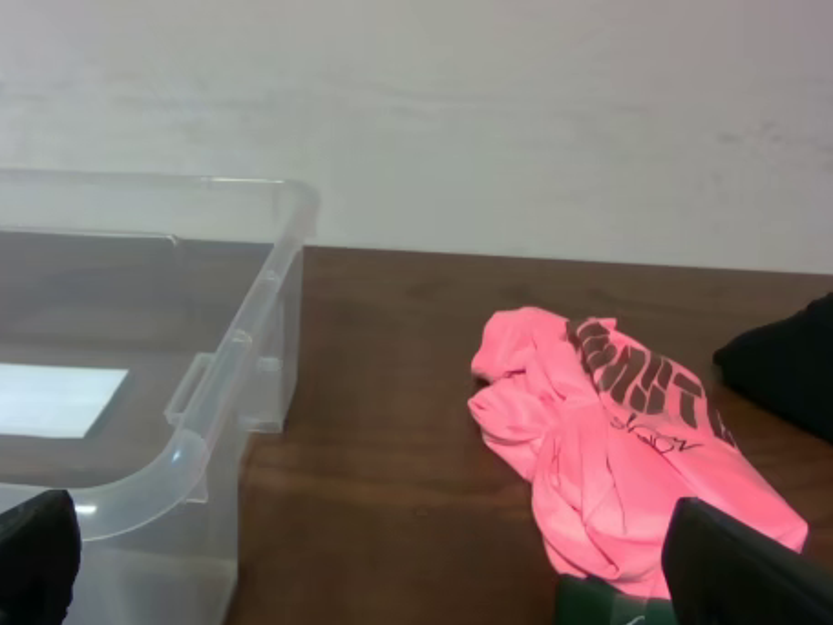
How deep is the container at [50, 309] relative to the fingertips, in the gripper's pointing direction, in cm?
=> 31.4cm
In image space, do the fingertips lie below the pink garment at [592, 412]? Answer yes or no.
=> yes
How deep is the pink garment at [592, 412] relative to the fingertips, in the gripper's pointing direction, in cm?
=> 20.8cm
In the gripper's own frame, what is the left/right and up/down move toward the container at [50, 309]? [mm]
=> 231mm to the left, then 93mm down
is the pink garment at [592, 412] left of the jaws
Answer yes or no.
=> no
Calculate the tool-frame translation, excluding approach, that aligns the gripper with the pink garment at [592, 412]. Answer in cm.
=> 12.2cm to the right, then 10.8cm down
